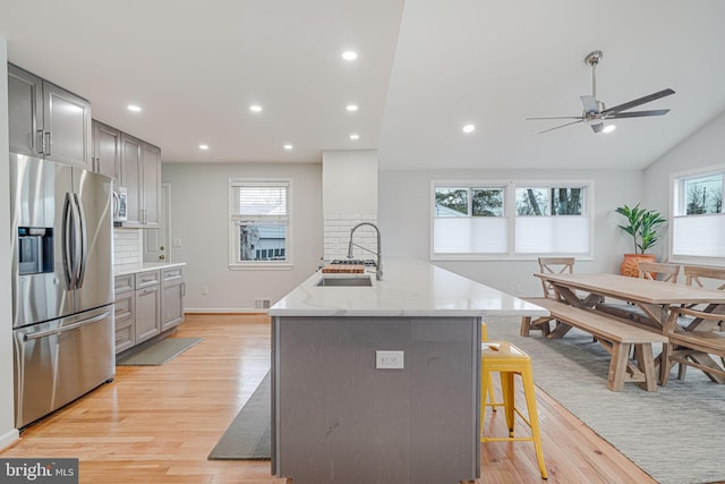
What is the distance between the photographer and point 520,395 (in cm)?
262

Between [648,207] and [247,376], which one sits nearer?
[247,376]

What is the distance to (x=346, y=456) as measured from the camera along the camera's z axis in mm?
1526

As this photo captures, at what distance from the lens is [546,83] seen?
4016mm

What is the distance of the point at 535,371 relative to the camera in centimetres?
303

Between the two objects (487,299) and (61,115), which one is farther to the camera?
(61,115)

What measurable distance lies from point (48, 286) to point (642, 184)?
7731 mm

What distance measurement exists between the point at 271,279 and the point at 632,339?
173 inches

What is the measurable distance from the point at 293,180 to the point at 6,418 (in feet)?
13.0

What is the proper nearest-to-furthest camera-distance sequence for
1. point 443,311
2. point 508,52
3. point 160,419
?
point 443,311 < point 160,419 < point 508,52

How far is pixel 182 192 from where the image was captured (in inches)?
210

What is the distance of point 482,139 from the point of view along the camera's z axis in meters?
5.08

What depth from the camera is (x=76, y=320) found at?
8.16ft

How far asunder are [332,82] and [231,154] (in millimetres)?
2691

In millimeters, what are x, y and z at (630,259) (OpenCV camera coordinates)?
(4201, 266, 5445)

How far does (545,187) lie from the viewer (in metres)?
5.88

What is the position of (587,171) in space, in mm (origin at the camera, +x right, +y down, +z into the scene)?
(3753, -1172, 5797)

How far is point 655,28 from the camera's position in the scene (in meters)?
3.46

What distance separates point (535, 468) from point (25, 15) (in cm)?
356

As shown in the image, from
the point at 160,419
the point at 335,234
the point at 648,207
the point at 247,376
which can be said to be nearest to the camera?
the point at 160,419

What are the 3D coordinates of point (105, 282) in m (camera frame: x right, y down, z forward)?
(-2.06, 0.33, 2.79)

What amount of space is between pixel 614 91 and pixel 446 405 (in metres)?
4.49

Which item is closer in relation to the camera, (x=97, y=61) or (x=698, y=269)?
(x=97, y=61)
